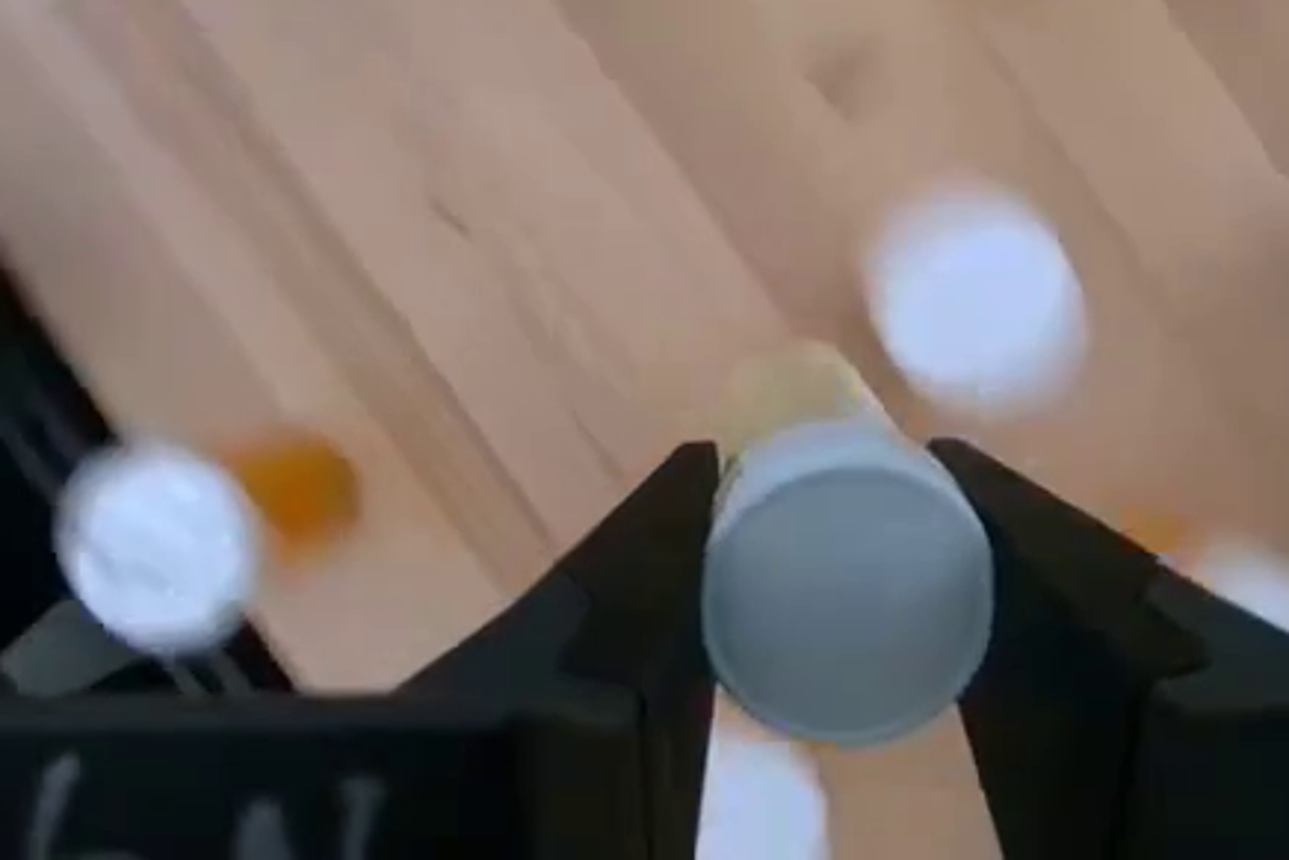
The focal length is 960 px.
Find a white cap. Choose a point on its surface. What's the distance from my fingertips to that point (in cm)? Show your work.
Where the fingertips would meet: pixel (831, 494), depth ≈ 10.9 cm
White cap: pixel (161, 548), depth ≈ 22.0 cm
Forward = object depth − fingertip depth = 22.0 − 10.9 = 11.1 cm
Right of the fingertips ≈ -14.5 cm
Down from the fingertips ≈ 3.2 cm
Total distance = √(forward² + right² + down²) = √(11.1² + (-14.5)² + 3.2²) = 18.5 cm
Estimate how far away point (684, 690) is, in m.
0.075
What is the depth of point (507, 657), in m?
0.061
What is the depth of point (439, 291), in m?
0.284
